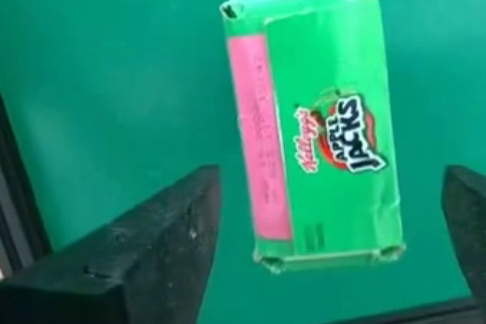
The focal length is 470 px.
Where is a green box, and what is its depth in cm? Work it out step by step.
Pixel: (304, 35)
Endpoints: (243, 138), (390, 118)
Apparent size = sqrt((390 - 243)^2 + (138 - 118)^2) = 148 px
Real size ≈ 4.2 cm
Distance from the camera = focal length * real size / apparent size = 470 * 4.2 / 148 = 13.3 cm
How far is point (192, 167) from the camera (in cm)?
26.9
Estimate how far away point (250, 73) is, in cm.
12.9
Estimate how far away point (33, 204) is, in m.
0.274
